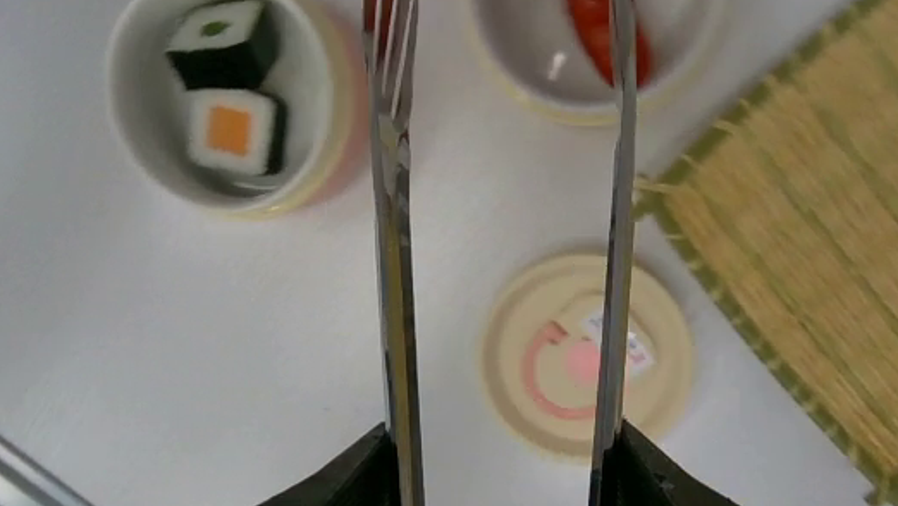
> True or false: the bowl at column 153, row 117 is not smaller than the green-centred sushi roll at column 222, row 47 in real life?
True.
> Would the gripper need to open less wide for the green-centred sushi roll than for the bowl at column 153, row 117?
Yes.
